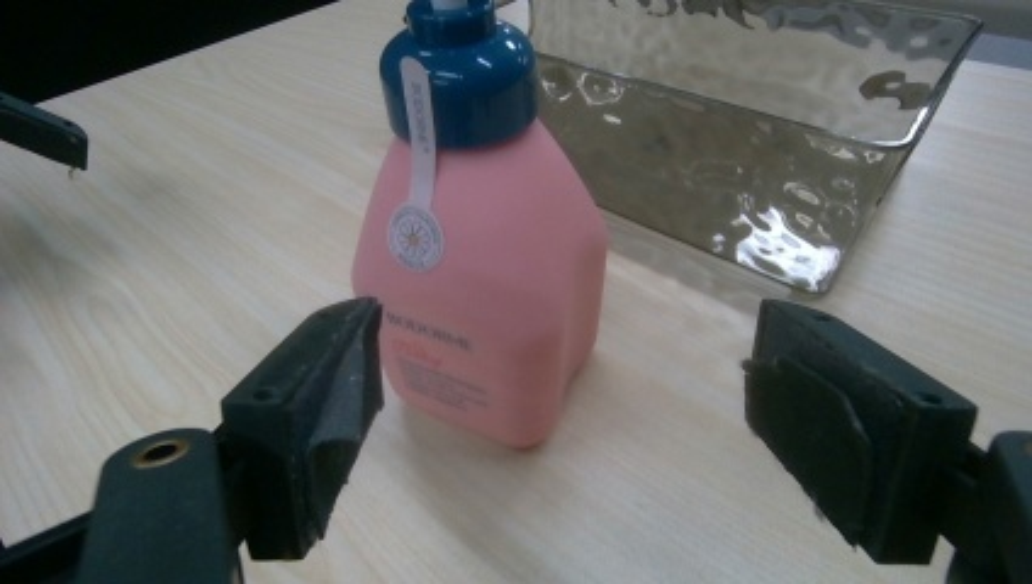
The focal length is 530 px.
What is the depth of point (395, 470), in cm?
19.0
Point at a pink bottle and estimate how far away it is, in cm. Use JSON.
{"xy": [480, 261], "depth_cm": 13.4}
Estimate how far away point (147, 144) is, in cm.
37.2
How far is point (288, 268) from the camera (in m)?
0.271
